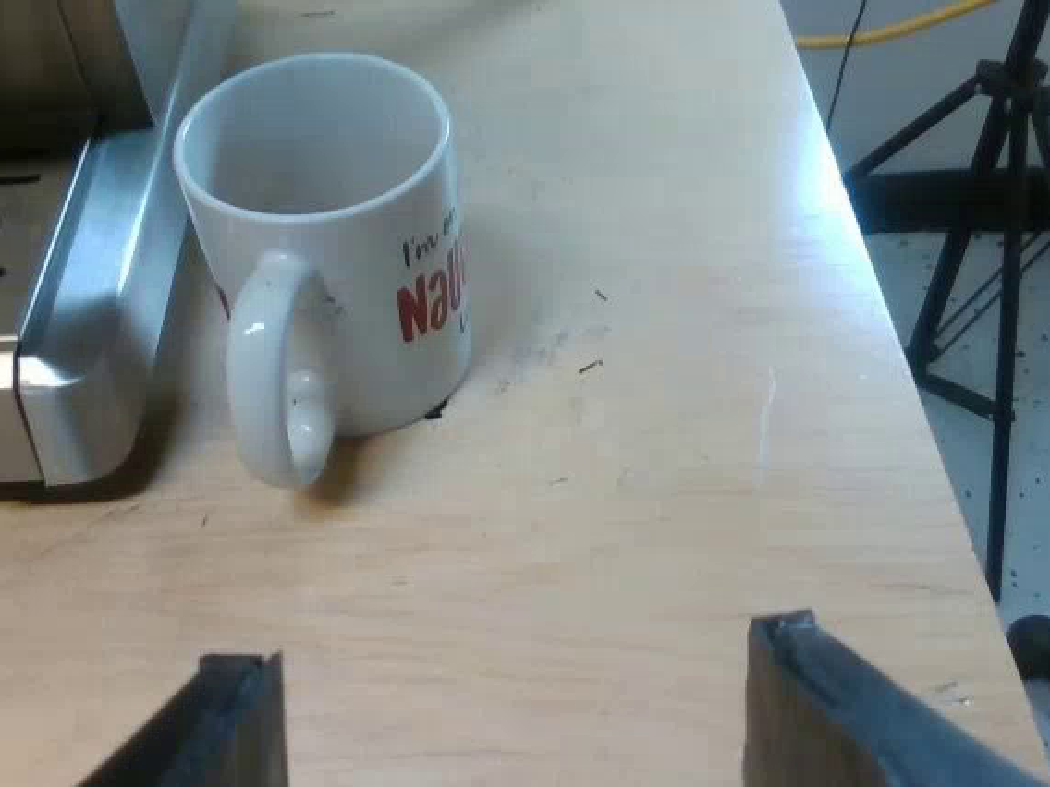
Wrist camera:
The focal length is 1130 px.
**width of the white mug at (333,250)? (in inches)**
3.0in

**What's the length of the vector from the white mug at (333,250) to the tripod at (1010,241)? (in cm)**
104.0cm

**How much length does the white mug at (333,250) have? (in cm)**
12.3cm

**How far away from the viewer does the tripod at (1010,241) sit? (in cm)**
116.5cm

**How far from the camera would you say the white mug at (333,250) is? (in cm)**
31.5cm

